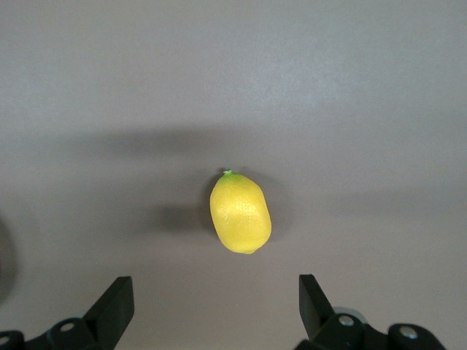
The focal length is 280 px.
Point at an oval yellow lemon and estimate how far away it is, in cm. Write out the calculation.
Location: (240, 211)
Edge pixels: (227, 170), (251, 253)
Size in pixels = sqrt((251 - 227)^2 + (253 - 170)^2) = 86 px
Real size ≈ 9.1 cm
Depth = focal length * real size / size in pixels = 280 * 9.1 / 86 = 29.6 cm
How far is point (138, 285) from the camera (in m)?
0.361
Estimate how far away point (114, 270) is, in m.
0.357
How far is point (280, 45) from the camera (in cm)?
29.0
